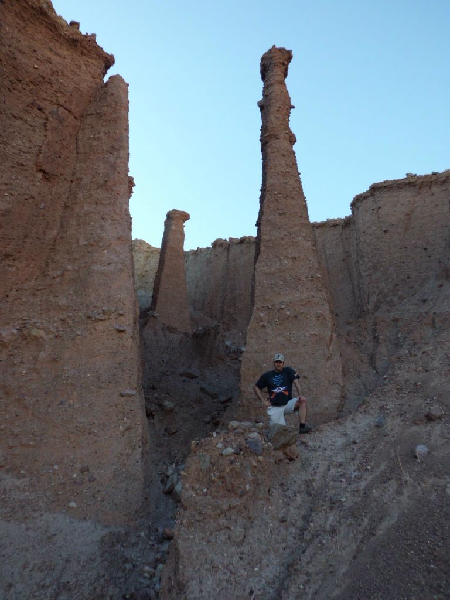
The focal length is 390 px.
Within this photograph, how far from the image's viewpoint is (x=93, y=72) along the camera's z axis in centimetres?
781

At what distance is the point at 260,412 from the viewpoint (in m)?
6.70

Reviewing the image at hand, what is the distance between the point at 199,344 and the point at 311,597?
990cm

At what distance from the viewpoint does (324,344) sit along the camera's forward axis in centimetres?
699

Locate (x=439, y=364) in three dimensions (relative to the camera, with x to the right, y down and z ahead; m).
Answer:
(3.11, 0.93, 5.69)

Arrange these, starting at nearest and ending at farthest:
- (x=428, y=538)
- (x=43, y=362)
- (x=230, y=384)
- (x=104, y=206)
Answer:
(x=428, y=538), (x=43, y=362), (x=104, y=206), (x=230, y=384)

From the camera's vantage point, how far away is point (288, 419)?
6.37 meters

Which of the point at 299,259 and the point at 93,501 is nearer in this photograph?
the point at 93,501

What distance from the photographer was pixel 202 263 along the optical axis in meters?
23.1

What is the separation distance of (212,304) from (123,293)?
14895 millimetres

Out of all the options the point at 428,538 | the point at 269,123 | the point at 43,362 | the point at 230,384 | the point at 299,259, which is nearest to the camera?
the point at 428,538

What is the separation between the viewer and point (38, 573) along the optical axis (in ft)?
12.6

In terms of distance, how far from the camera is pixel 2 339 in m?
5.23

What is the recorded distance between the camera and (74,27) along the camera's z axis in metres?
7.49

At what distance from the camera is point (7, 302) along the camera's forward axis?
555cm

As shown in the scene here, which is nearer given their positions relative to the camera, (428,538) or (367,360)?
(428,538)

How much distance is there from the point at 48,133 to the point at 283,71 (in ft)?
20.7

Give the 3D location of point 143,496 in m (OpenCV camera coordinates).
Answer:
(-1.01, 2.46, 4.90)

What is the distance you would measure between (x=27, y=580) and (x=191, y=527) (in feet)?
5.38

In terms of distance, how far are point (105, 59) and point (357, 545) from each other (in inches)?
358

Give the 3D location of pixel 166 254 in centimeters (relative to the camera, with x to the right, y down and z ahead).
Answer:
(-252, -196, 1691)

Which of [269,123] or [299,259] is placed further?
[269,123]

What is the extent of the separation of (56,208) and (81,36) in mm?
3710
